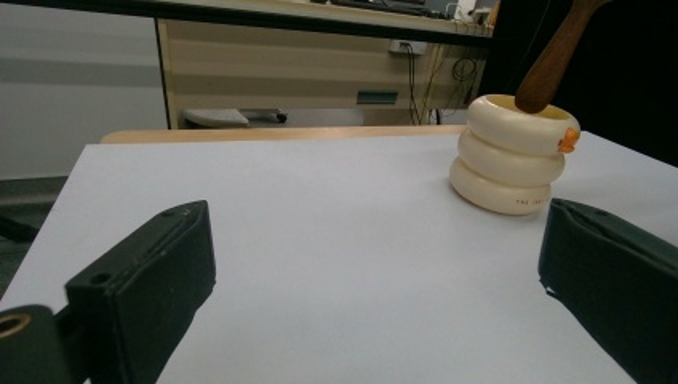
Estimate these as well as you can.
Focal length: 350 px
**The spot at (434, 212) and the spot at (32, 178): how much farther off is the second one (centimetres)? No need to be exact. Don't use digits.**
Eighty-eight centimetres.

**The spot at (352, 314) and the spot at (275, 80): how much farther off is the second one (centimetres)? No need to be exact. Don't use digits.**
One hundred twenty-two centimetres.

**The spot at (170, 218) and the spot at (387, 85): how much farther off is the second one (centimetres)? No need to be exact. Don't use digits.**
One hundred fifty-four centimetres.

